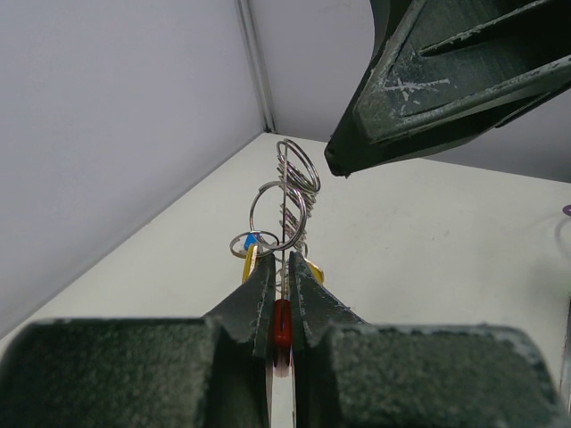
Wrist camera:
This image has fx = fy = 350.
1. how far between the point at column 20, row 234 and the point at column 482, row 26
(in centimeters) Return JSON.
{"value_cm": 67.8}
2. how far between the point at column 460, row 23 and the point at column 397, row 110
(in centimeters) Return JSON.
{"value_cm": 4.0}
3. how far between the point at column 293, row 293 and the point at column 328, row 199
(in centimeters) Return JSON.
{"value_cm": 59.0}
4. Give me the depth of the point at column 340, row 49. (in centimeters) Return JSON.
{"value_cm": 74.4}
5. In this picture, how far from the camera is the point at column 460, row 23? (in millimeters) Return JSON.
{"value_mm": 116}
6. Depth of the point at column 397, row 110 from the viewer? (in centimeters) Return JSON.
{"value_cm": 11.0}
